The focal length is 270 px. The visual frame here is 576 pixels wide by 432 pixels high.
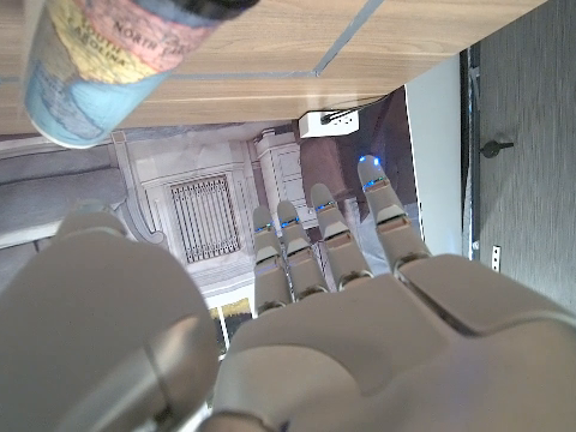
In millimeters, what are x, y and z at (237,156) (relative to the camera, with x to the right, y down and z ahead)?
(-140, -147, 719)

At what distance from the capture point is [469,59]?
1.90 meters

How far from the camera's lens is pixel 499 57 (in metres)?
1.72

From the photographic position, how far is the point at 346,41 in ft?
1.22

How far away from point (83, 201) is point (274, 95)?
496 mm

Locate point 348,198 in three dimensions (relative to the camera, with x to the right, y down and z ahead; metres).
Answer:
(0.183, -0.048, 0.834)

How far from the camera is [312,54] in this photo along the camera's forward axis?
0.39m

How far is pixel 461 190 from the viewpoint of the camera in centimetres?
209.1

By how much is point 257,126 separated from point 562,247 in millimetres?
1719

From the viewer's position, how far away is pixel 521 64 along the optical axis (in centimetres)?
159.5

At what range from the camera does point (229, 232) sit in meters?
0.72

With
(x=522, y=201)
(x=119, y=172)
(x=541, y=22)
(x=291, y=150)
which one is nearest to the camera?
(x=119, y=172)

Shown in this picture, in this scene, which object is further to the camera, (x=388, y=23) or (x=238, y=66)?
(x=238, y=66)

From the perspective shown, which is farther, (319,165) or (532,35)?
(532,35)

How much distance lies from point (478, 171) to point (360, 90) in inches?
70.69

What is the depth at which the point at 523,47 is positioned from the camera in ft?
5.17

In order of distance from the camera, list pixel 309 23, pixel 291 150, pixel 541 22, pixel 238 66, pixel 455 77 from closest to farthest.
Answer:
pixel 309 23 < pixel 238 66 < pixel 291 150 < pixel 541 22 < pixel 455 77

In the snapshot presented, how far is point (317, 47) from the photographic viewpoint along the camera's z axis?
14.87 inches

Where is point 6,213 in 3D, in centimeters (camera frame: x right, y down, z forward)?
(-61.3, -0.6, 54.5)

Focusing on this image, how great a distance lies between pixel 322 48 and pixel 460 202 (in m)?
2.13

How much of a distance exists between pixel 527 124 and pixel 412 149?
48.26 inches

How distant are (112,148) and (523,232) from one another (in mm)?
2108

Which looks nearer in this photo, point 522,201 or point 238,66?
point 238,66
